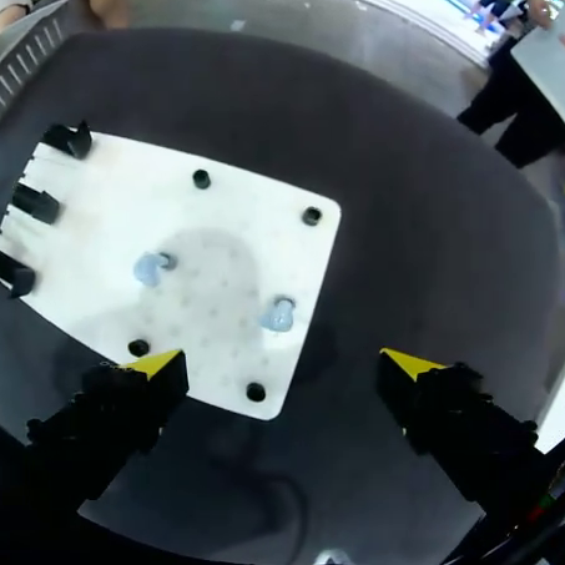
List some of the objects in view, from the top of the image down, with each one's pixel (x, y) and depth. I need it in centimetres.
light blue plastic part: [147, 268], 12.6 cm
light blue plastic part: [280, 316], 14.0 cm

